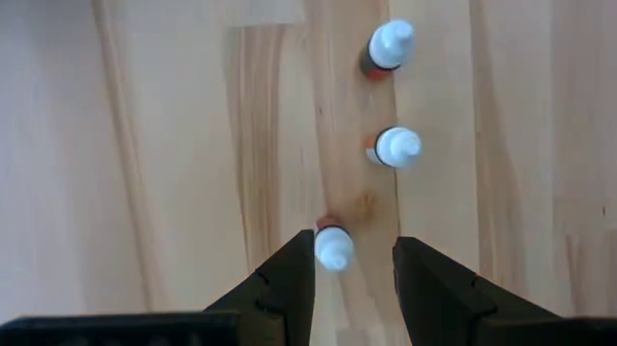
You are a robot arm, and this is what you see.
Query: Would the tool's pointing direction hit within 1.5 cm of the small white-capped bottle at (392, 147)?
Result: no
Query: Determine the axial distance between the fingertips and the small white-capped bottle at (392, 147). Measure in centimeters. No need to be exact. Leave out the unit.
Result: 4
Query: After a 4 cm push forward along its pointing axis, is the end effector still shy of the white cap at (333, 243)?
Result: no
